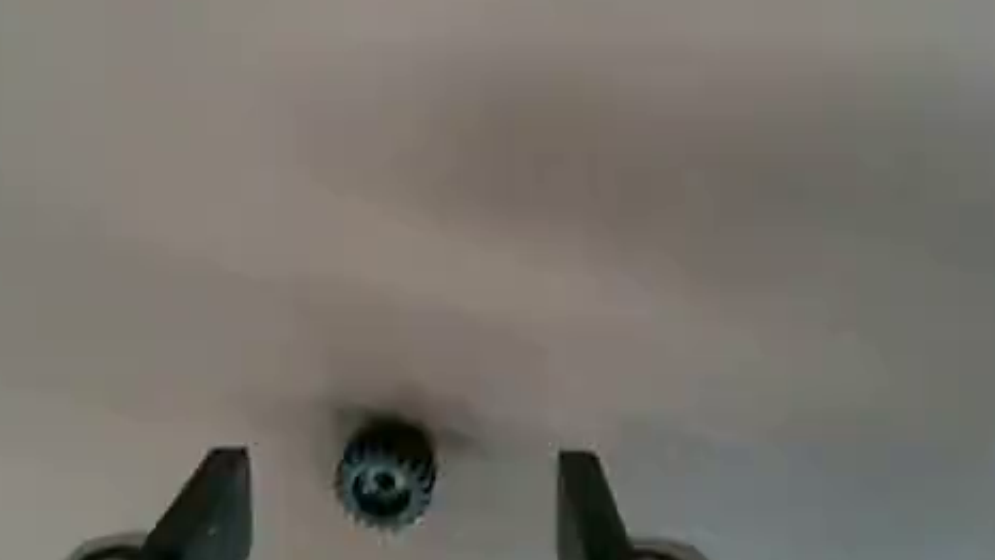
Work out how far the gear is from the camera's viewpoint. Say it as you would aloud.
Eighteen centimetres.
